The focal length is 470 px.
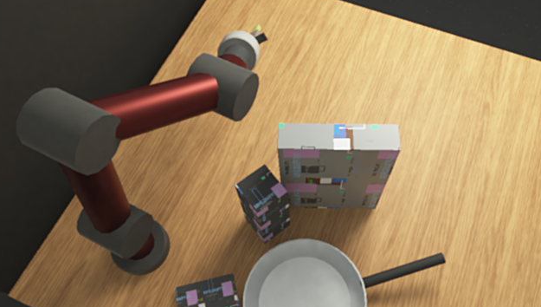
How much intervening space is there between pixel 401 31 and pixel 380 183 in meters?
0.539

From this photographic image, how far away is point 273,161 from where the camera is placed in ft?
3.588

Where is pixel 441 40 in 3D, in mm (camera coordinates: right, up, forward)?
(457, 303, 1223)

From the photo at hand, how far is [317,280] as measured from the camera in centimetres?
96.4

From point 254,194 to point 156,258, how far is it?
277 millimetres

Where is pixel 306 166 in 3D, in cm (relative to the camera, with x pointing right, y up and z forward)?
(6.6, -2.3, 83.9)

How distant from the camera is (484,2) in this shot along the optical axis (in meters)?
2.218

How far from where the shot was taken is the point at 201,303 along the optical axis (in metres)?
0.949

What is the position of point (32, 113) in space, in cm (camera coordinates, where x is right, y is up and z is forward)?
(-30.6, 5.2, 62.1)

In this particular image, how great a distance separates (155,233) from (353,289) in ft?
1.395

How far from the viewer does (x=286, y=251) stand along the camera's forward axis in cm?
97.4

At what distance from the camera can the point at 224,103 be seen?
2.506ft

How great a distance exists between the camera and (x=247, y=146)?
111.6 centimetres

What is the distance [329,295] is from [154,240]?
37.7 cm

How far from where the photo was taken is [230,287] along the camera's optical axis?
958 mm

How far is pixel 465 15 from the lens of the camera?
86.16 inches
